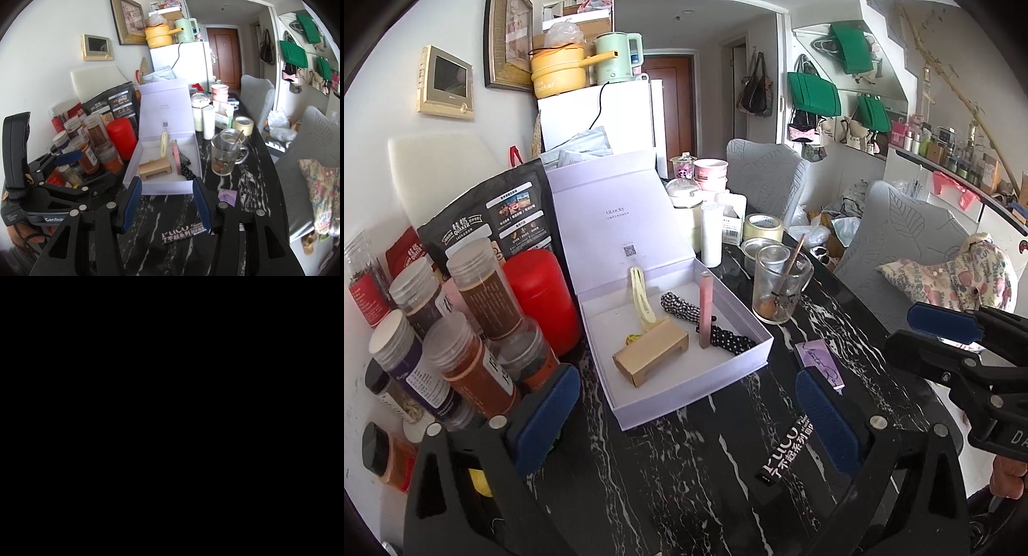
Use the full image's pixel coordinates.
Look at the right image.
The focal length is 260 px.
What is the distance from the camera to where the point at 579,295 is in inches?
16.10

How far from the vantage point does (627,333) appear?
413 millimetres

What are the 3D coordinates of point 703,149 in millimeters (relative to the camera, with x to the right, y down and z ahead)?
(271, -2056, 3461)

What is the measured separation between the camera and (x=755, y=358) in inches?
13.18

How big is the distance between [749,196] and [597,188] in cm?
59.5

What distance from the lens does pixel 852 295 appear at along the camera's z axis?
18.33 inches

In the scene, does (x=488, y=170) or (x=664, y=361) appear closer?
(x=664, y=361)

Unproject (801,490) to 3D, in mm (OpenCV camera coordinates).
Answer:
(133, 231, 213)

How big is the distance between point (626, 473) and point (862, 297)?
66.1 centimetres

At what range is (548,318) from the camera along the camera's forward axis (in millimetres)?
328

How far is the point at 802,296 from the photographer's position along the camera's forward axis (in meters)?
0.47

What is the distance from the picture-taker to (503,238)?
13.27 inches

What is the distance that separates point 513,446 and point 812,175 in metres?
2.50

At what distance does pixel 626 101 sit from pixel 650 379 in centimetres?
101.0

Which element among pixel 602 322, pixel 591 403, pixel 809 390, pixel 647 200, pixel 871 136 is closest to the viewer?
pixel 809 390

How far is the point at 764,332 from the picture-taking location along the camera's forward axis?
1.128 feet

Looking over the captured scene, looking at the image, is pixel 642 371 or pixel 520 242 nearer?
pixel 642 371

